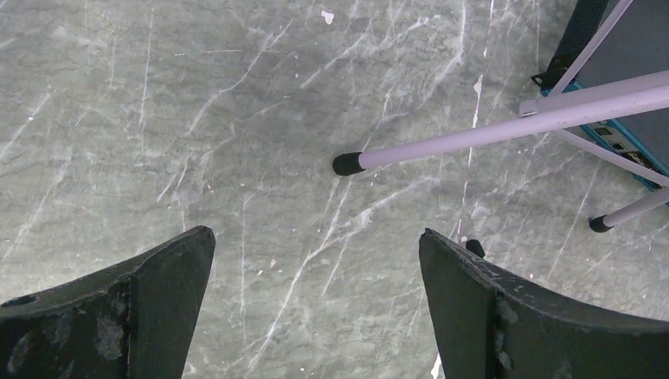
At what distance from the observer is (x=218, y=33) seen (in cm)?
29.9

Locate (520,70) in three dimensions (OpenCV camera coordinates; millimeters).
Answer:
(210, -134, 423)

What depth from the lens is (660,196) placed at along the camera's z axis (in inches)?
14.11

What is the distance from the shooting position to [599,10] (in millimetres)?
417

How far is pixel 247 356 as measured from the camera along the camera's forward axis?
31.7 cm

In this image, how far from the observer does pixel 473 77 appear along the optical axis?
39.8 centimetres

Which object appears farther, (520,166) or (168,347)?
(520,166)

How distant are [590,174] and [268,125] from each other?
412mm

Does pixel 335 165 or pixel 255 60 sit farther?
pixel 335 165

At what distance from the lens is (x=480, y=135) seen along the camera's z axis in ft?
0.868

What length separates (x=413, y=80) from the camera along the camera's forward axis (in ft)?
1.215

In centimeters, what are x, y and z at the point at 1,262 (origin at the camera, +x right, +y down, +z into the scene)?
(-22.8, 5.0, 25.1)

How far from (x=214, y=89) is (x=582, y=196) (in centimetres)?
45.0

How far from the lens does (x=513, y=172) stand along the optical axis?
42.3 cm

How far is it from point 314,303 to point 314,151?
13.7cm

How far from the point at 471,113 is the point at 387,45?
118 mm

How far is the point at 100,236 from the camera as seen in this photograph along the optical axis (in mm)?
273

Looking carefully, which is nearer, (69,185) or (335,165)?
(69,185)

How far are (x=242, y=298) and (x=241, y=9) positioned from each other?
0.786ft

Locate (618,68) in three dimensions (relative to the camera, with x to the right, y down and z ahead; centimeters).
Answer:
(31.7, -13.6, 41.9)

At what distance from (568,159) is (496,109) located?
0.128 meters

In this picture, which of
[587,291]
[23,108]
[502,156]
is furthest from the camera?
[587,291]

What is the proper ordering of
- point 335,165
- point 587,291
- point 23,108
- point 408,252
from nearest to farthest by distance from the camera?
1. point 23,108
2. point 335,165
3. point 408,252
4. point 587,291
